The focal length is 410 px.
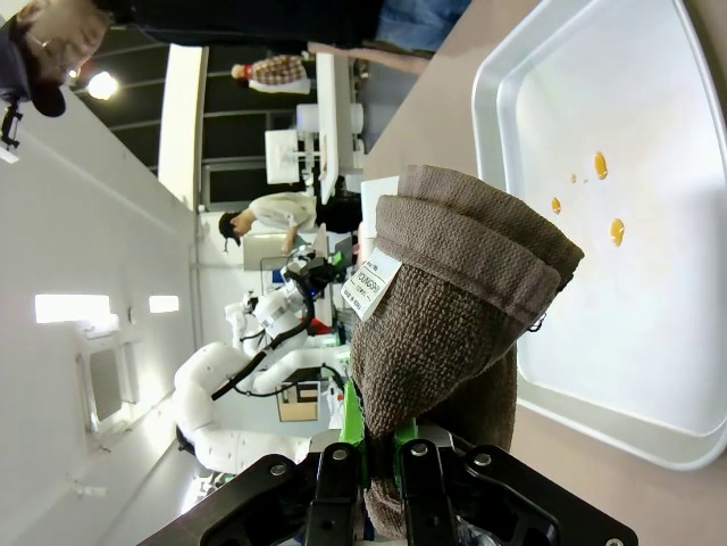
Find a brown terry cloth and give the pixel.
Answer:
[454,308]

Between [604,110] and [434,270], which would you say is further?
[604,110]

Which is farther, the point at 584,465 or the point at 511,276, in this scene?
the point at 584,465

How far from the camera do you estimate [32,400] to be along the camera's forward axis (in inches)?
65.99

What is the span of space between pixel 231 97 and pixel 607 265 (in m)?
6.466

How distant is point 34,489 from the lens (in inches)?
58.43

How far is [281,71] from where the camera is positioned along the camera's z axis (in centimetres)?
434.8

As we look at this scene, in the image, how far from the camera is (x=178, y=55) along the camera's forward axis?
5.321 metres

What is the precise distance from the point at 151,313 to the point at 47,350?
198.3 cm

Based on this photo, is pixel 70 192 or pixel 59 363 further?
pixel 70 192

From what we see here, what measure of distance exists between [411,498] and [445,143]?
0.575 m

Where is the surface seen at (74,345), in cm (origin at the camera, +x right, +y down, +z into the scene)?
(-192.3, 43.0, 226.5)

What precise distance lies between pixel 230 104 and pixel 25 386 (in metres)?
5.193

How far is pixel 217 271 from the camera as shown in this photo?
5684mm

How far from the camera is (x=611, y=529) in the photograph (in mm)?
64

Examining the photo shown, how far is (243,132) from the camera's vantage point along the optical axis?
573.3cm

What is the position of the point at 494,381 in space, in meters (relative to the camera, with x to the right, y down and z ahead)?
(0.042, 0.032, 0.127)

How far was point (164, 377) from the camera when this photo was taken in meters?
4.024
